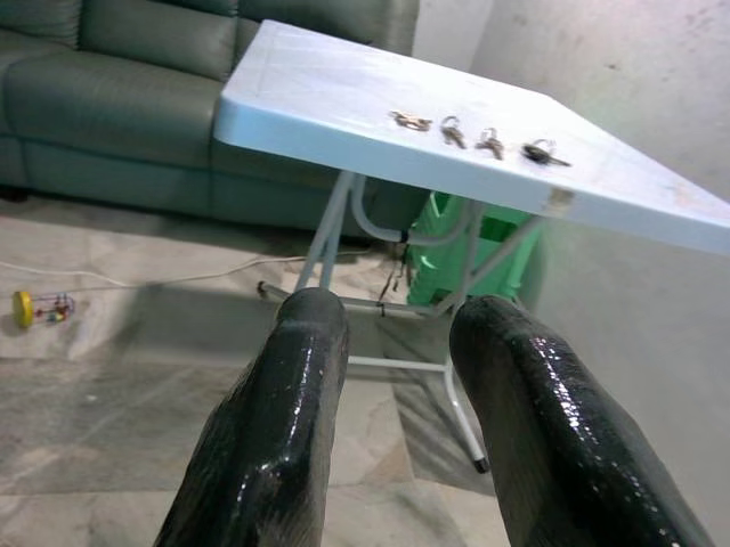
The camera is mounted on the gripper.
Along the viewing direction, how far away is the point at x=33, y=301? (Unit: metres)
Around 1.056 m
Find the depth of the point at x=104, y=295. (Unit: metres)
Around 1.138 m
What's the depth to the point at x=570, y=353? (Unit: metres)
Around 0.074 m
Of the two, the point at x=469, y=218 and the point at x=92, y=514, which one is farther back?
The point at x=469, y=218
